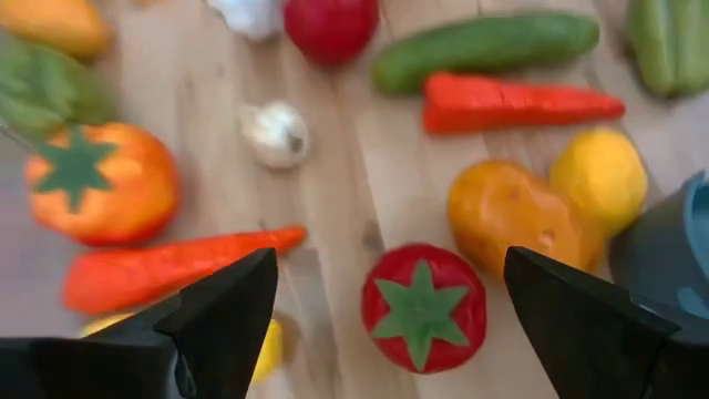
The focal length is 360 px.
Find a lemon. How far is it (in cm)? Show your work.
Location: (598, 174)
Edges: (568, 143), (640, 209)
Size in the image = sqrt((640 - 568)**2 + (209 - 143)**2) = 98 px
True size ~ 5.6 cm
Depth = focal length * true size / size in the image = 360 * 5.6 / 98 = 20.6 cm
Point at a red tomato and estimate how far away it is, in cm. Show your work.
Location: (423, 307)
Edges: (423, 244), (423, 372)
Size in the image = 372 - 244 = 128 px
True size ~ 6.2 cm
Depth = focal length * true size / size in the image = 360 * 6.2 / 128 = 17.4 cm
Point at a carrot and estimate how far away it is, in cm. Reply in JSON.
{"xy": [167, 266], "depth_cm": 21.9}
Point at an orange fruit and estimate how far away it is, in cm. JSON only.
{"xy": [504, 216], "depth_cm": 19.5}
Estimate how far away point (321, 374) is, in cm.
22.1
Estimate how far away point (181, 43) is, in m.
0.298
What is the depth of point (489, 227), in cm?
19.6
